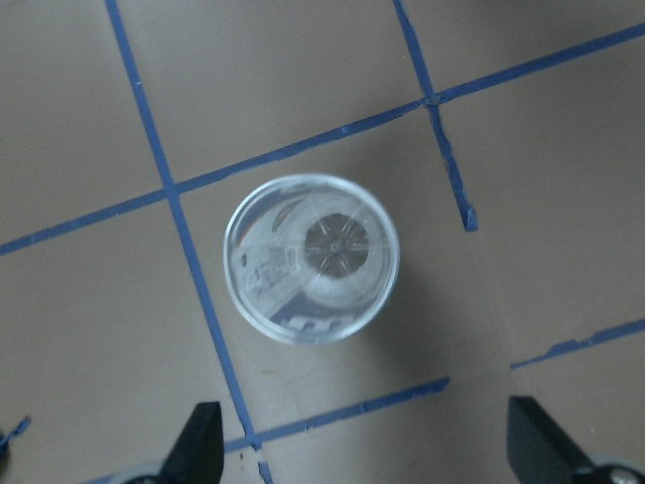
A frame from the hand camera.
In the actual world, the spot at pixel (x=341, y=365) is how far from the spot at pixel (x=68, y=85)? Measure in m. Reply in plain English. The distance is about 0.359m.
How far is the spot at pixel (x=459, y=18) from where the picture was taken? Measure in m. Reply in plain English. Its depth is about 0.401m.
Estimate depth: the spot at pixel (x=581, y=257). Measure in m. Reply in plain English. Close to 0.397m.
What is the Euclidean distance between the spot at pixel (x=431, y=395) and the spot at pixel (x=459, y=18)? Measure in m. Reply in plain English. roughly 0.328m
